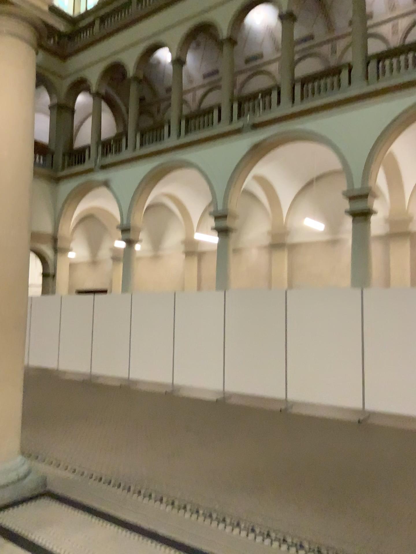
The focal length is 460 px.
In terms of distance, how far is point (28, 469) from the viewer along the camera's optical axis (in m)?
3.81

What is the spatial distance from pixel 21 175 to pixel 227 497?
10.7ft

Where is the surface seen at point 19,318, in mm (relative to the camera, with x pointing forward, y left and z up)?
(3963, 1617, -365)

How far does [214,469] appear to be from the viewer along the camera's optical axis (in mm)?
4273

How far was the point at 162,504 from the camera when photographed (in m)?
3.73

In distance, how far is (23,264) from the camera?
4.01 metres

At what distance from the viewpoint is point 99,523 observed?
347 cm

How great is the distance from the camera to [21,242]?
13.1ft

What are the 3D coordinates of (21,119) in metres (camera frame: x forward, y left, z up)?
(4.05, 1.63, 1.37)

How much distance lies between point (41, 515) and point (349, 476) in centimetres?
256

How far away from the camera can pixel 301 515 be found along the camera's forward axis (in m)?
3.59

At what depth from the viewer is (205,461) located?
4438 millimetres

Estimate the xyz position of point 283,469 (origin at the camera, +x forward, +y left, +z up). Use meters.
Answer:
(4.24, -0.69, -1.78)

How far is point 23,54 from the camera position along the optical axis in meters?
4.14
